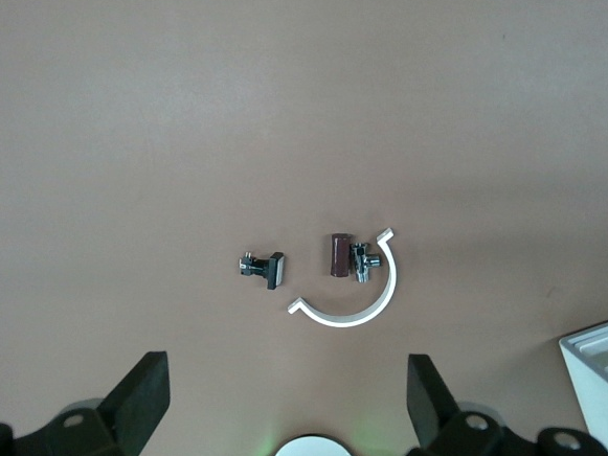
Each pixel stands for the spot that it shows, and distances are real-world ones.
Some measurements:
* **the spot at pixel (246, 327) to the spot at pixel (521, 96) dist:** 21 inches
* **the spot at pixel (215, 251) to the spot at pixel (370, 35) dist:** 15 inches
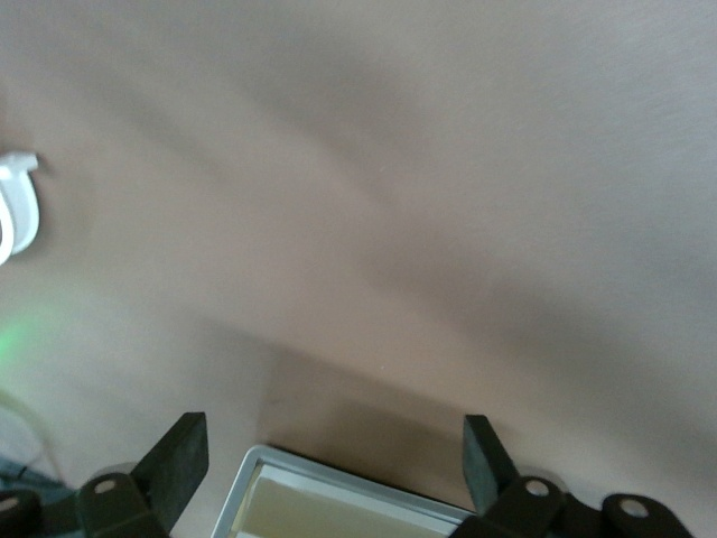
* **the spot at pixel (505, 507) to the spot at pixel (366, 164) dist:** 7 inches
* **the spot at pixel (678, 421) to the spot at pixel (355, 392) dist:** 9 inches
